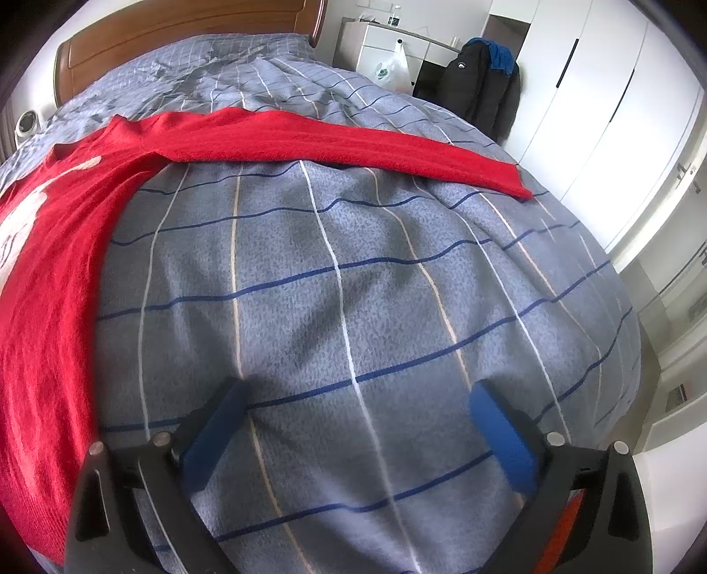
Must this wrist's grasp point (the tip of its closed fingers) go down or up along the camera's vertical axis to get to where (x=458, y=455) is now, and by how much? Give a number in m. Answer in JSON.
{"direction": "down", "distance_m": 0.026}

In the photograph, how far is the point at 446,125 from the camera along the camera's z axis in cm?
28.7

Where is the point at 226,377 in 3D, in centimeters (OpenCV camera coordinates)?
(-5.1, 2.9, 9.4)

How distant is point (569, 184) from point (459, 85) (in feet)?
3.06

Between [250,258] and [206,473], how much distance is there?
0.10m

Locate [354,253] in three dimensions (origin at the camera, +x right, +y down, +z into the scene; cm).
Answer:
(-0.2, -2.6, 13.8)

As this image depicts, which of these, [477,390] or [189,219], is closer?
[477,390]

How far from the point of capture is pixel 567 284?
151mm

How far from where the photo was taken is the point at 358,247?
0.462 feet

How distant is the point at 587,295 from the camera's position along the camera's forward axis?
0.480 feet

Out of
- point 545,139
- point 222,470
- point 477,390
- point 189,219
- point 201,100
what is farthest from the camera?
point 545,139

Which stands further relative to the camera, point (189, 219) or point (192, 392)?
point (189, 219)

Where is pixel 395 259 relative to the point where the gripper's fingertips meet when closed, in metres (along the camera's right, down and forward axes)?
(0.019, -0.060, 0.013)

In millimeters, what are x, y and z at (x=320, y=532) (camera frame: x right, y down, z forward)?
(-14, 83, 72)

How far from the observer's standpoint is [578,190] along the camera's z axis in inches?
47.04

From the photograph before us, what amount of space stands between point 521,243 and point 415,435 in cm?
15.5

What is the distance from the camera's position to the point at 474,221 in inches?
7.49

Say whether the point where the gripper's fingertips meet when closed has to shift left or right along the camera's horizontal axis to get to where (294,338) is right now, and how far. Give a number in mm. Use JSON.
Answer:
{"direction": "left", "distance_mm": 27}

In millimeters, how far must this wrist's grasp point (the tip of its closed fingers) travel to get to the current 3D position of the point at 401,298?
44

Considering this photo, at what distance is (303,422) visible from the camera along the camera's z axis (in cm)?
9.3

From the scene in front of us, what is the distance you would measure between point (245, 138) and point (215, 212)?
0.09m

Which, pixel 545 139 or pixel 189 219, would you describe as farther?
pixel 545 139

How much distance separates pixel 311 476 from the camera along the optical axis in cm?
8.3

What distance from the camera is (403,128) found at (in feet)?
0.90

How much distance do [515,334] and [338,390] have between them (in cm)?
9.6

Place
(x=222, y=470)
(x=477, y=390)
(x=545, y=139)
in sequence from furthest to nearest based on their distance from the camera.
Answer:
(x=545, y=139) > (x=477, y=390) > (x=222, y=470)

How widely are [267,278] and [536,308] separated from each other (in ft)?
0.48
